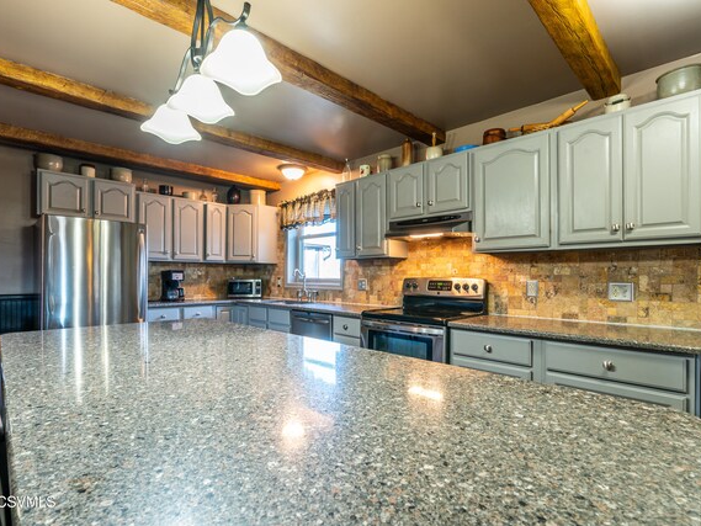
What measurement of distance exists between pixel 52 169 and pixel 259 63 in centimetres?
336

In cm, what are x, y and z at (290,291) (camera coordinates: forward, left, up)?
(484, 78, -36)

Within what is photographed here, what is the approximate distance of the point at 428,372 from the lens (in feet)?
3.57

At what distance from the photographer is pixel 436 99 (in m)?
2.72

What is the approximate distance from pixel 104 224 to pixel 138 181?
110 cm

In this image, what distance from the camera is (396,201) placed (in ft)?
10.5

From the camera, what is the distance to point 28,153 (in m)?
3.56

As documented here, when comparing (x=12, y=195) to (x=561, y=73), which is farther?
(x=12, y=195)

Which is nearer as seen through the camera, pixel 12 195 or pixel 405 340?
pixel 405 340

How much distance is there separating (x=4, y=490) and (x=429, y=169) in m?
2.86

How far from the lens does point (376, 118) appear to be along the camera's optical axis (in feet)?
9.17

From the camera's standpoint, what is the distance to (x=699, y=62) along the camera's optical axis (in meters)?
2.17

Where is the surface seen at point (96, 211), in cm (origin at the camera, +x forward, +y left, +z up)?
(367, 251, 51)

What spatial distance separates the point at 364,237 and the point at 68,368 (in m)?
2.62

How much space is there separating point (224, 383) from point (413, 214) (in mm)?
2391

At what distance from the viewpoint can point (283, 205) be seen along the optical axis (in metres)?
4.88

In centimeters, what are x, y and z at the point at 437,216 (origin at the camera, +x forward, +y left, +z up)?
(291, -67, 36)

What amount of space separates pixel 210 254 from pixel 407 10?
3.58 metres

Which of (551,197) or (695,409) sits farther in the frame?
(551,197)

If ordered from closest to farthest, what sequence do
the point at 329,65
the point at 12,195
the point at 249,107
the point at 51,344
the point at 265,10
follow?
the point at 51,344 < the point at 265,10 < the point at 329,65 < the point at 249,107 < the point at 12,195

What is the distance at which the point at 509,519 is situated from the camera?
0.43m

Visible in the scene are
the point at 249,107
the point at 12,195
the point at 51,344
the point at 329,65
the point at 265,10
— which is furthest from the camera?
the point at 12,195

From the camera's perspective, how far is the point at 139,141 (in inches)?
141
